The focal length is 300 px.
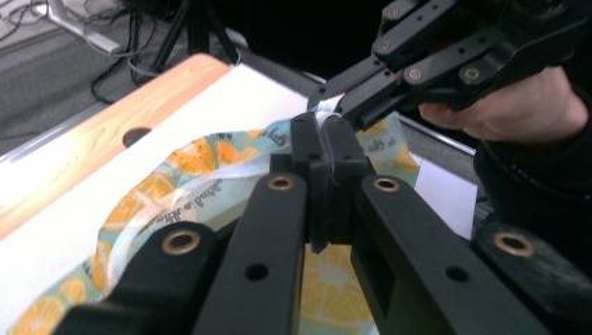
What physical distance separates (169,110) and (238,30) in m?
1.23

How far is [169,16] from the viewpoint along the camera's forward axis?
1714 millimetres

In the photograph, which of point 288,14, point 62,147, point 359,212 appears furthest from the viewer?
point 288,14

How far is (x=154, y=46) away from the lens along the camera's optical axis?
5.146ft

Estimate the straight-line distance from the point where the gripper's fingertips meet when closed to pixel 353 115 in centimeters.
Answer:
5.5

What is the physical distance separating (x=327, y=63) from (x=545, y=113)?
128.0cm

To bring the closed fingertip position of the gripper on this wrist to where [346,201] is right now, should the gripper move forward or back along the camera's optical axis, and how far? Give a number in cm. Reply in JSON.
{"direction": "back", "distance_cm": 1.8}

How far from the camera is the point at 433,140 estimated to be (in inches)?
59.49

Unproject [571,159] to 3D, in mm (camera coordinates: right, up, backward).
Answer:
(186, 5, -203)

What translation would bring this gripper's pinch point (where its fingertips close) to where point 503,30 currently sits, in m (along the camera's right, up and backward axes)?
(0.095, 0.062, -0.037)

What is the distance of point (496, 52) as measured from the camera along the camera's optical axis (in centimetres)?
14.1

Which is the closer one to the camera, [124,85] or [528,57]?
[528,57]

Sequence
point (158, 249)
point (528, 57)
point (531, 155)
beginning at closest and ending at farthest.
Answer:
point (158, 249)
point (528, 57)
point (531, 155)

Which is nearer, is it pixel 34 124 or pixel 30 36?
pixel 34 124

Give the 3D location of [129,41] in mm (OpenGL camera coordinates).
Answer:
(-854, 648, -1540)

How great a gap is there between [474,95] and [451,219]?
14.76 inches

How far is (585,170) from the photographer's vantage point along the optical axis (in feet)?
0.67

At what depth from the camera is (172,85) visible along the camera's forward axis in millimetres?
549

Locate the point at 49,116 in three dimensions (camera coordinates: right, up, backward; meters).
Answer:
(-0.961, 0.199, -1.171)

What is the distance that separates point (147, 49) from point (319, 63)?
876mm

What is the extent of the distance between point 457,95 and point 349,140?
0.276 ft

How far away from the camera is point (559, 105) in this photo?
0.598ft

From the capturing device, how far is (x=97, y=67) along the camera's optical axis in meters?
1.39

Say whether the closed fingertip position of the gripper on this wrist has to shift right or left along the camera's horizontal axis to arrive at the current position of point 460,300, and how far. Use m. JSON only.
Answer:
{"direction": "right", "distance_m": 0.021}

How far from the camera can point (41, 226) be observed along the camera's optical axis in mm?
327

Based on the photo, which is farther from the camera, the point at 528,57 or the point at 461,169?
the point at 461,169

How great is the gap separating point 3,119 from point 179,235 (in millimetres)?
1510
